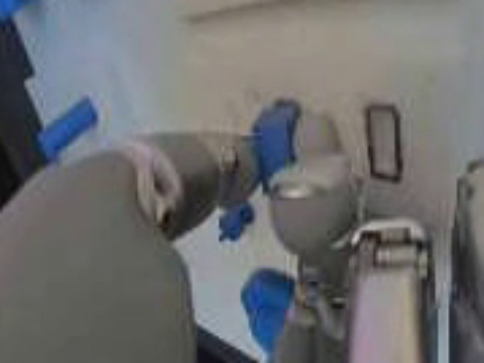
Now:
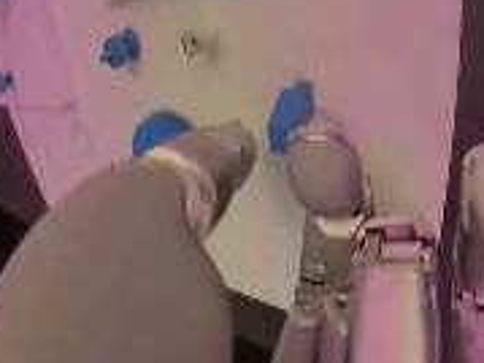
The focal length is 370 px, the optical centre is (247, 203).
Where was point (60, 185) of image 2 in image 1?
hidden
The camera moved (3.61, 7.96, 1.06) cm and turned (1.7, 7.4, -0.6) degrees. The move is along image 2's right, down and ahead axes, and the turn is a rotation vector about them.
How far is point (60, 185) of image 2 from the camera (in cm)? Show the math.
Match in image 1: hidden, so can't triangulate
Depth by eye ≈ 33.8 cm
